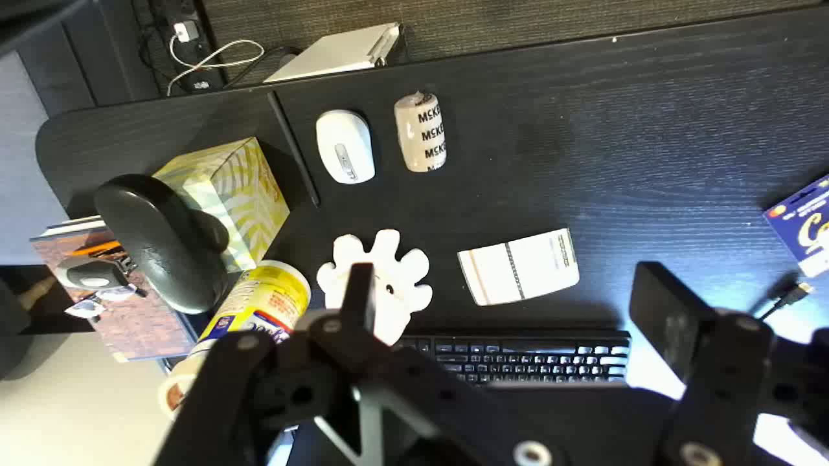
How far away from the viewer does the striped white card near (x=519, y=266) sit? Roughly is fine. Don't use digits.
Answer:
sixty-five centimetres
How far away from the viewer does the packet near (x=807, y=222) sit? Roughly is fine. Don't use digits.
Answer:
fifty-nine centimetres
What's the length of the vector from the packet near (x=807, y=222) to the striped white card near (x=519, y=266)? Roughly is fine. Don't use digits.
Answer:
thirty-six centimetres
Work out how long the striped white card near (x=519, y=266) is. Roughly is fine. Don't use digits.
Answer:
fifteen centimetres
